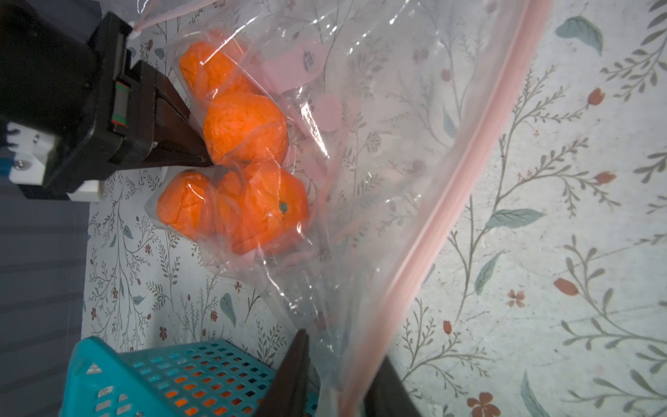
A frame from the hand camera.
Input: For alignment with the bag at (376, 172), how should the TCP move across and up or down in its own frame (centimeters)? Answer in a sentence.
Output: The sideways and vertical offset from the gripper's axis to the bag at (376, 172) is 3.4 cm to the right and 2.7 cm up.
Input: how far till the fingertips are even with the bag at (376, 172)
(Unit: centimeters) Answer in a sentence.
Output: Only counting the approach direction, the bag at (376, 172) is forward of the fingertip plane by 11.8 cm.
